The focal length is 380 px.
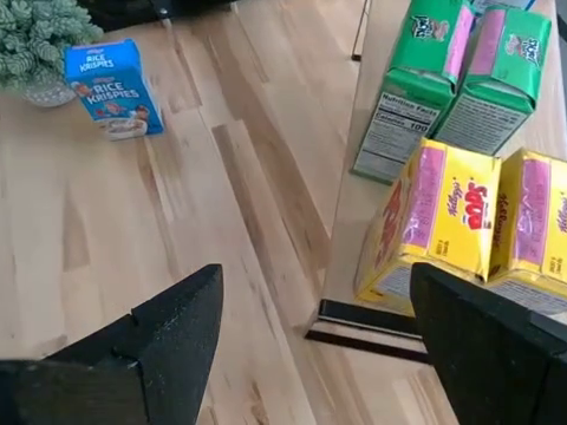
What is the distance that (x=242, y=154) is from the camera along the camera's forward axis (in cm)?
50.7

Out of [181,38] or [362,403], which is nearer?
[362,403]

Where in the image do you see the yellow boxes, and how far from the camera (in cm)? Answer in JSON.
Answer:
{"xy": [478, 230], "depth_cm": 17.6}

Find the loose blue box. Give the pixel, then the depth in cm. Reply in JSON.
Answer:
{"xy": [113, 85], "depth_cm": 42.5}

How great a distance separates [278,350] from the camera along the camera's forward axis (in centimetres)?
41.2

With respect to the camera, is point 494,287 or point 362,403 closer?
point 494,287

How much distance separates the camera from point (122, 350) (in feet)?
0.197

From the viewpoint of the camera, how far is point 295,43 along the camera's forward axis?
58.6 centimetres

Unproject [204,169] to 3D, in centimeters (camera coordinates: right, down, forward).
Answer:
(-10.2, -5.6, 49.7)

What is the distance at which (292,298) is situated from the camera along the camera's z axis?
43.4cm

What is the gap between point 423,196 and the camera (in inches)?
7.19

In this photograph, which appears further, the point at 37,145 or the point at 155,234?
the point at 37,145

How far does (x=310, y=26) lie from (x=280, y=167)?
257 mm

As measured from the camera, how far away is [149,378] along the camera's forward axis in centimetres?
6.1

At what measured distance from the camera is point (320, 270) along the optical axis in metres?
0.447

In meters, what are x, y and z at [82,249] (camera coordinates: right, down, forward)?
(-0.239, 0.044, 0.453)

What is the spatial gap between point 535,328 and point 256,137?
47.4 cm

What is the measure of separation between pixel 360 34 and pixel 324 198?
0.288 metres

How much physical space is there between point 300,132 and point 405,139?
0.277 m
